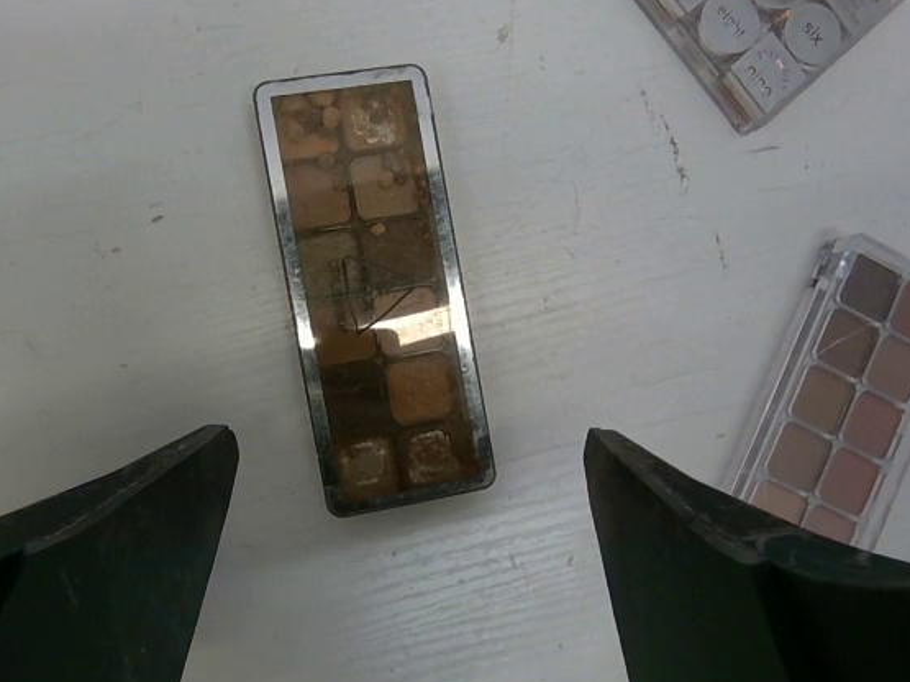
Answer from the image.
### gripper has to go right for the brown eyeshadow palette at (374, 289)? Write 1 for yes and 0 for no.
0

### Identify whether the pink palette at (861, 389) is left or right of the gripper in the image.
Right.

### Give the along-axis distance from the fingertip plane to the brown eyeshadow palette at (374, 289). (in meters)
About 0.060m along the axis.

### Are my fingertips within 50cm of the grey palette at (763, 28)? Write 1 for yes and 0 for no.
1

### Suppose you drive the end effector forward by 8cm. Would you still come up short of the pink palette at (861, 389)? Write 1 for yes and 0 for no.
0

